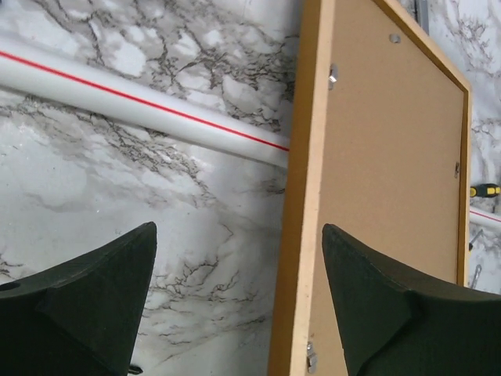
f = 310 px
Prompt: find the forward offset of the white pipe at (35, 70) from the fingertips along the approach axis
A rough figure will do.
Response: The white pipe at (35, 70) is 7 cm ahead.

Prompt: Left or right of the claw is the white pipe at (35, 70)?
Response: Hmm, left.

